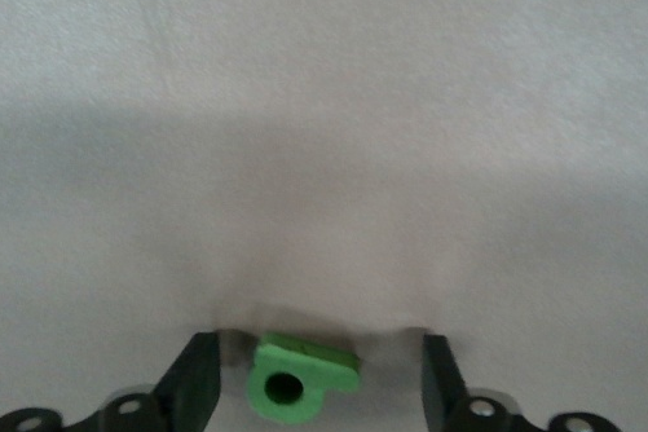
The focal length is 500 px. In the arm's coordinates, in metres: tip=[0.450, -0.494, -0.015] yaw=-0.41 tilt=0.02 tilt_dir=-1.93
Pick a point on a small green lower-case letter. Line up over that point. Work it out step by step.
Small green lower-case letter: pixel (300, 378)
Where the gripper would land: (319, 374)
Gap right in the image ≈ -0.004 m
Gap up in the image ≈ 0.007 m
Image right, in the arm's axes = (cos(yaw), sin(yaw)) = (cos(-0.41), sin(-0.41)) = (0.917, -0.399)
Image up, in the arm's axes = (-sin(yaw), cos(yaw)) = (0.399, 0.917)
Move = gap right * image right + gap up * image up = -0.004 * (0.917, -0.399) + 0.007 * (0.399, 0.917) = (-0.001, 0.008) m
Goal = tip + move = (0.450, -0.494) + (-0.001, 0.008) = (0.449, -0.486) m
Distance to move = sqrt((-0.001)^2 + 0.008^2) = 0.008 m
Lined up before the move (within 0.02 m)? 0.008 < 0.02, so yes
